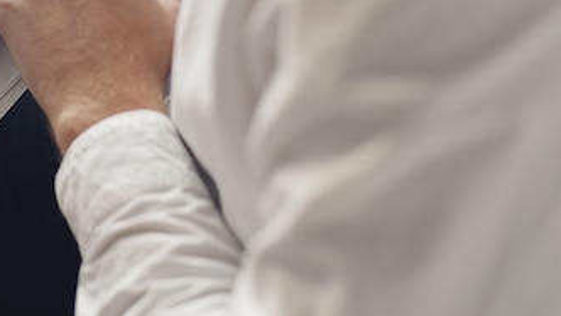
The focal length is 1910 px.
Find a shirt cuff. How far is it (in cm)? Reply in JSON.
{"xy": [120, 168], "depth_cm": 136.5}
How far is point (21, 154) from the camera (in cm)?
161.1
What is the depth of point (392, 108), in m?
1.159
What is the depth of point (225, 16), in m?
1.252
